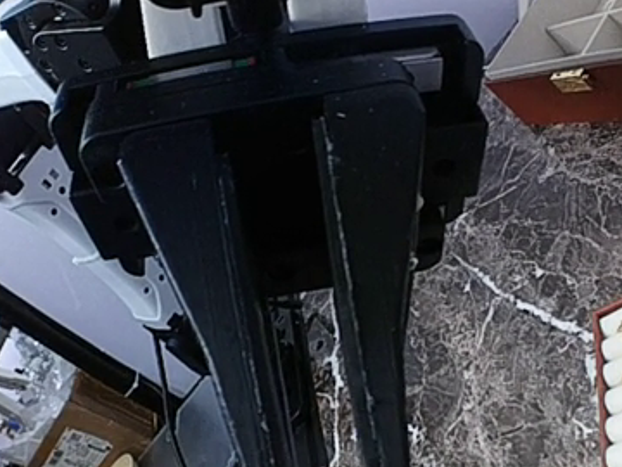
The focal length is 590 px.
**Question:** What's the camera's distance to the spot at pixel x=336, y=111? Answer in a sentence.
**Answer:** The spot at pixel x=336, y=111 lies at roughly 11 cm from the camera.

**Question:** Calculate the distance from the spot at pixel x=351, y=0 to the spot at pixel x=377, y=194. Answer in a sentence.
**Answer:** Measured in 3D, the distance from the spot at pixel x=351, y=0 to the spot at pixel x=377, y=194 is 5 cm.

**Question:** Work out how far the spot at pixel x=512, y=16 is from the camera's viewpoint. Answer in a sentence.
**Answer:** The z-distance from the camera to the spot at pixel x=512, y=16 is 72 cm.

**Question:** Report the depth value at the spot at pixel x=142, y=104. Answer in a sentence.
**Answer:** The range from the camera to the spot at pixel x=142, y=104 is 12 cm.

